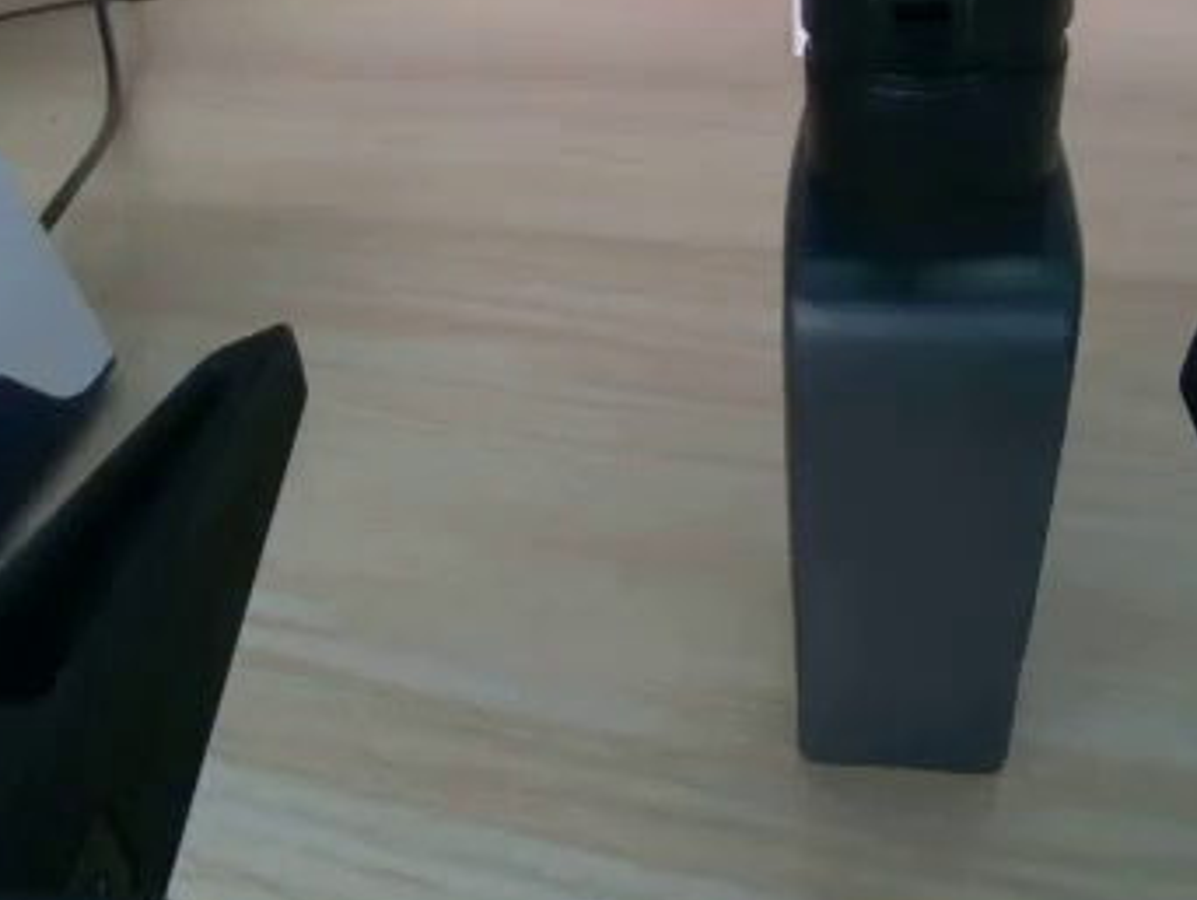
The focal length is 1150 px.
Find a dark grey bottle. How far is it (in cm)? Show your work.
Location: (932, 407)
Edges: (785, 309), (1079, 309)
Size in pixels = 1079 - 785 = 294 px
Real size ~ 3.3 cm
Distance from the camera = focal length * real size / size in pixels = 1150 * 3.3 / 294 = 12.9 cm
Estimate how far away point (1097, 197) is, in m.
0.322
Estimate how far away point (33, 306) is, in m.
0.270
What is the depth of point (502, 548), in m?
0.244
